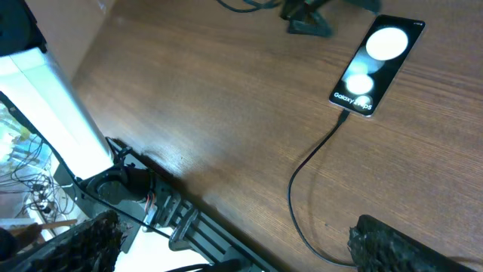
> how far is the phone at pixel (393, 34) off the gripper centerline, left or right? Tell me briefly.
Approximately 24.1 cm to the right.
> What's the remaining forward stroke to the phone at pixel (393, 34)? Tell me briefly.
Around 34.4 cm to go.
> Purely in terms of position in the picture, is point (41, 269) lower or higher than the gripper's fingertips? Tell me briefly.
In the picture, point (41, 269) appears lower than the gripper's fingertips.
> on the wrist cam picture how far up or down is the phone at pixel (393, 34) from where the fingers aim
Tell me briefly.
Approximately 5.7 cm up.
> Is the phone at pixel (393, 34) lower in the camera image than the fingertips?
No.
